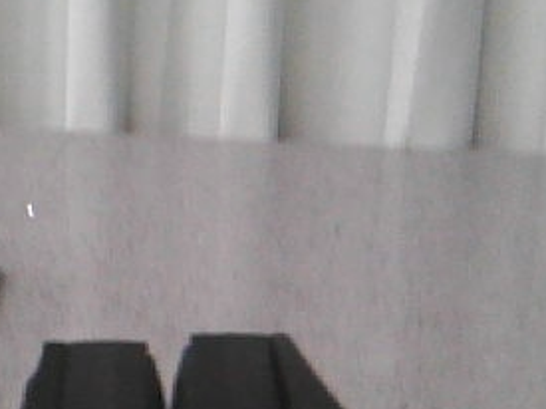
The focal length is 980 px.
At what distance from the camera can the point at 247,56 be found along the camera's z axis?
79.6 centimetres

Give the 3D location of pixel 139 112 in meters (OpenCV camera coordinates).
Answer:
(-0.112, -0.078, 0.822)

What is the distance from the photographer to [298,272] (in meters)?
0.550

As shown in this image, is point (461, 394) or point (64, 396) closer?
point (64, 396)

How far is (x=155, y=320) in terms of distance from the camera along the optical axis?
477 mm

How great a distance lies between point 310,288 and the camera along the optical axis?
53.3 cm

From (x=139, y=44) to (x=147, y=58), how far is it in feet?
0.044

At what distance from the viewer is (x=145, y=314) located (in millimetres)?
484

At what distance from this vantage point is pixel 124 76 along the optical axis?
0.807m

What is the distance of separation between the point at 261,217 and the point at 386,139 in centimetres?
22.8

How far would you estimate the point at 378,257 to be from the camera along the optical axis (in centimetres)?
58.5

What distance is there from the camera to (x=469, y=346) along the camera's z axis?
0.484 m

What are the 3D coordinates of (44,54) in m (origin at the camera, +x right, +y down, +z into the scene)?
(-0.193, -0.127, 0.810)

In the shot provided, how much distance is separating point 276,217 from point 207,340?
1.693 ft

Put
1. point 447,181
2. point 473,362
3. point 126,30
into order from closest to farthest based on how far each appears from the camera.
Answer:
1. point 473,362
2. point 447,181
3. point 126,30

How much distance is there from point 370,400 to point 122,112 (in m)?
0.456

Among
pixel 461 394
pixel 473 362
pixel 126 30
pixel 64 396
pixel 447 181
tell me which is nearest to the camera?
pixel 64 396

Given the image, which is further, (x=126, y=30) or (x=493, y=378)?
(x=126, y=30)

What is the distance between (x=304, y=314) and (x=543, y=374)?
11.1 centimetres

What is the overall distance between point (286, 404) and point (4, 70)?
0.758 meters

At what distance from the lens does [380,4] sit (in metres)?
0.800

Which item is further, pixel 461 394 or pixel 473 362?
pixel 473 362

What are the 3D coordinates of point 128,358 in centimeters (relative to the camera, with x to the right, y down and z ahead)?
(-1.8, 1.9, 12.2)
